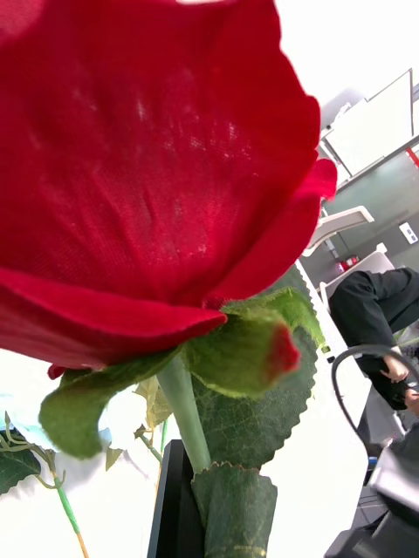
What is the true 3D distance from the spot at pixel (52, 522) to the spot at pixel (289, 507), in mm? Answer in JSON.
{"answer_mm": 379}
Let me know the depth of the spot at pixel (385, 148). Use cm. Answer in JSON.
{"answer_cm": 312.7}
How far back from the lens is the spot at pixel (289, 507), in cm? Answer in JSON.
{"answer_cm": 51.8}
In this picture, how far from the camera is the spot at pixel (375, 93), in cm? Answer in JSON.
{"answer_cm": 276.4}
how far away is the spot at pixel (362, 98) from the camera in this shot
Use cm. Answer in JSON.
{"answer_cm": 281.1}
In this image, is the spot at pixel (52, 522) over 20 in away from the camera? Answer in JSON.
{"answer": false}
